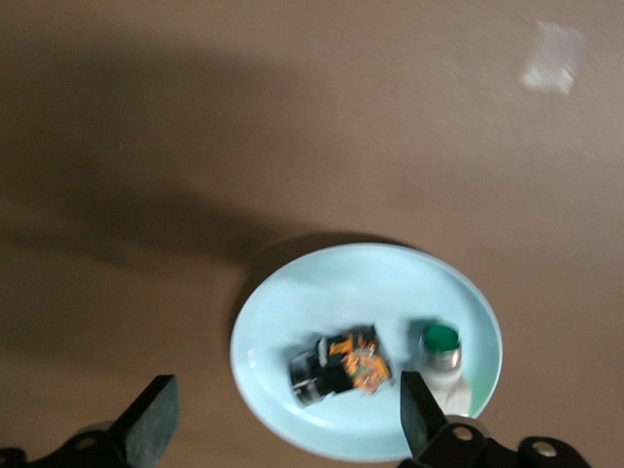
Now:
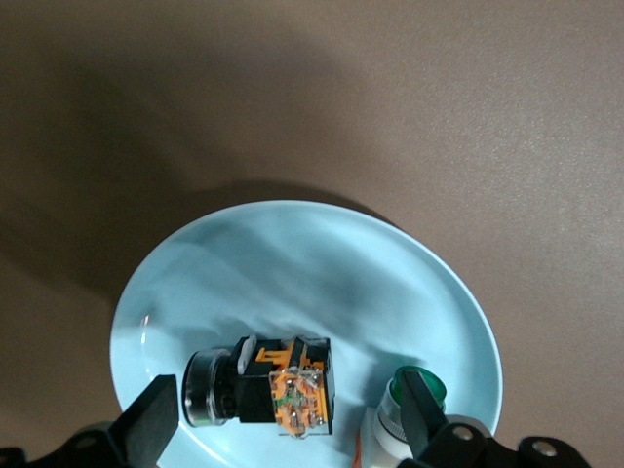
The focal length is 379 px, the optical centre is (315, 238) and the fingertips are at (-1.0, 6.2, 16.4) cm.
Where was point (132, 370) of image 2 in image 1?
[252, 384]
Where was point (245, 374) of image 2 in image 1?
[327, 365]
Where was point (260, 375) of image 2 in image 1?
[336, 363]
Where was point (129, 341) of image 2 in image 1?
[244, 366]
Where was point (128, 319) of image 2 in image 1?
[239, 353]
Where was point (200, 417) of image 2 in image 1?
[307, 399]
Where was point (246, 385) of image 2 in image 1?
[330, 370]
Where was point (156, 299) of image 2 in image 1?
[252, 334]
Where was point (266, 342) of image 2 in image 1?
[333, 339]
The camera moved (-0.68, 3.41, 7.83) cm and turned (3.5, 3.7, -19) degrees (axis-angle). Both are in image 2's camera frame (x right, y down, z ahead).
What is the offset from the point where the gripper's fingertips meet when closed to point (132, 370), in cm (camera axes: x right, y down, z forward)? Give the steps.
Same point in image 1: (252, 384)
Lens distortion: small
Without the rotation = (252, 384) rotated by (-3.5, -3.7, 19) degrees = (175, 380)
Shift in x = 175 - 132 = 43 px
Pixels from centre = 175 - 315 = -140 px
Depth = (focal length * move right - pixels from centre * move ahead) / shift = (379 * (-0.68) - (-140) * 7.83) / 43 = (-257.72 - (-1096.2)) / 43 = 838.48 / 43 = 19.5 cm
Right of the camera: about -9.6 cm
Down from the camera: about 6.9 cm
From the fingertips = (right, down, depth) - fingertips = (-9.6, 6.9, 19.5) - (-1.0, 6.2, 16.4) = (-8.6, 0.7, 3.1) cm
Would the fingertips close on that exact spot? no
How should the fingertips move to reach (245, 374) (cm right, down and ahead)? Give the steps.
Same point in image 1: (327, 365)
Lens distortion: small, but the shift is too small to rely on once the turn is undone
Depth by eye: about 16.3 cm
Right of the camera = (x - centre x) * depth / focal length = (245 - 315) * 16.3 / 379 = -3.0 cm
Down from the camera = (y - centre y) * depth / focal length = (374 - 238) * 16.3 / 379 = 5.8 cm
From the fingertips = (right, down, depth) - fingertips = (-3.0, 5.8, 16.3) - (-1.0, 6.2, 16.4) = (-2.0, -0.4, -0.1) cm
Would the fingertips close on that exact spot? yes
